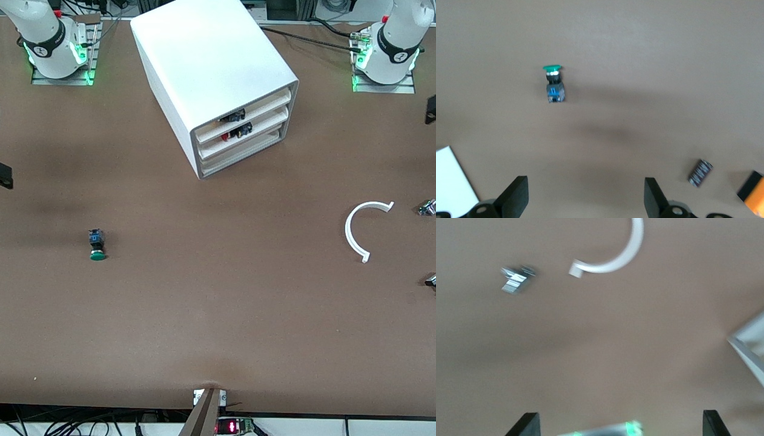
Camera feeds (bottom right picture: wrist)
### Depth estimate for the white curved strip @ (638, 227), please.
roughly 50.6 cm

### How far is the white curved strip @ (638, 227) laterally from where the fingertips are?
right by 0.5 cm

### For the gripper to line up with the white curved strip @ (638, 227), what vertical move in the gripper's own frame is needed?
up by 18.8 cm

